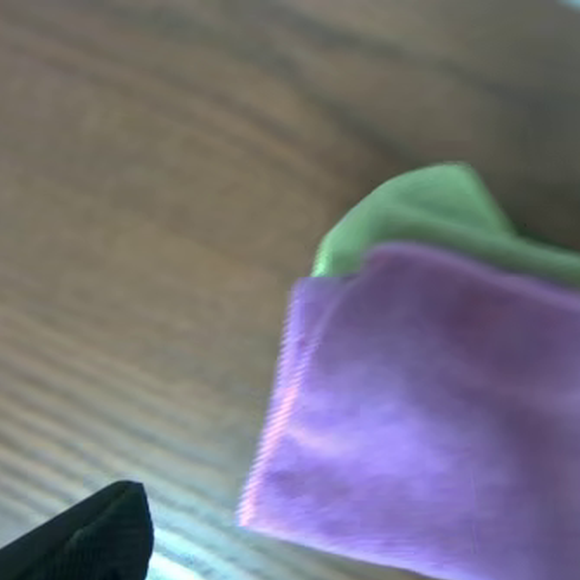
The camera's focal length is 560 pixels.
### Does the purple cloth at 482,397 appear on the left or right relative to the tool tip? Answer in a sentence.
In this image, the purple cloth at 482,397 sits on the gripper's right.

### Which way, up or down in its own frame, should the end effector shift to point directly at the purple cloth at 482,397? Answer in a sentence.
For pointing at the purple cloth at 482,397, the required vertical shift in the end effector's frame is down.

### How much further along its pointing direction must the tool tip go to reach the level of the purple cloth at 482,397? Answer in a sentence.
Along where the gripper points, the separation between its tips and the purple cloth at 482,397 is 10.4 cm.

